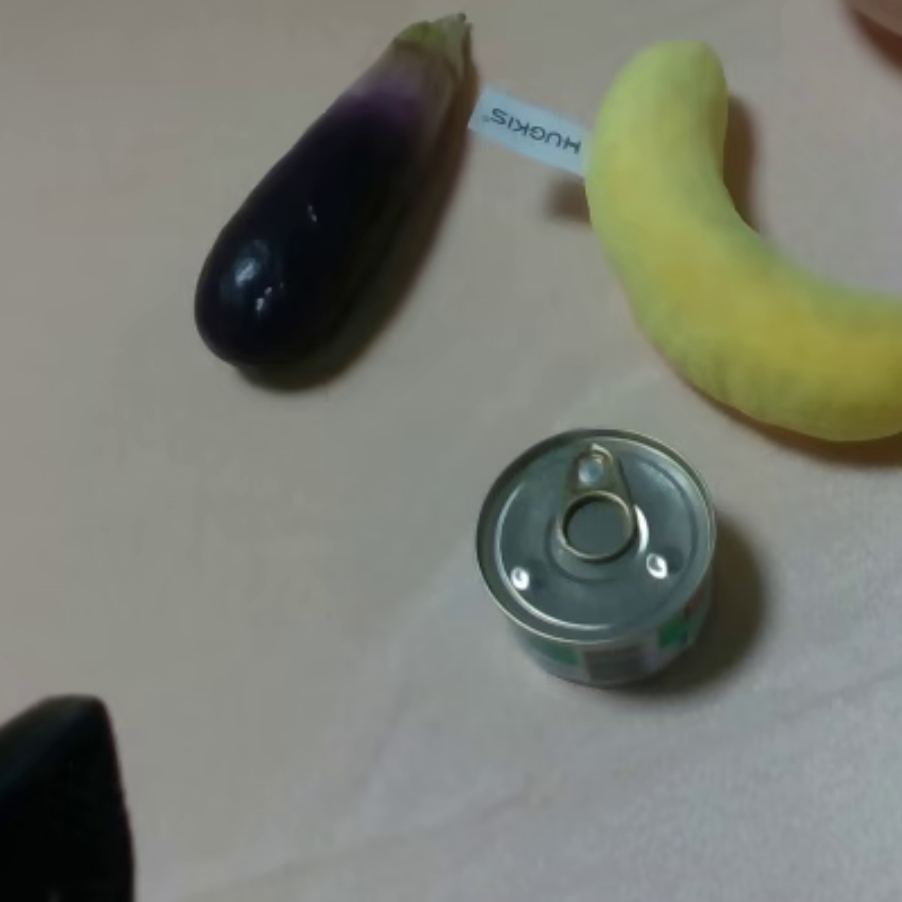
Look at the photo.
Prompt: how wide the tin can at pixel (x=597, y=527) is? Tell me briefly.
Response: The width of the tin can at pixel (x=597, y=527) is 60 mm.

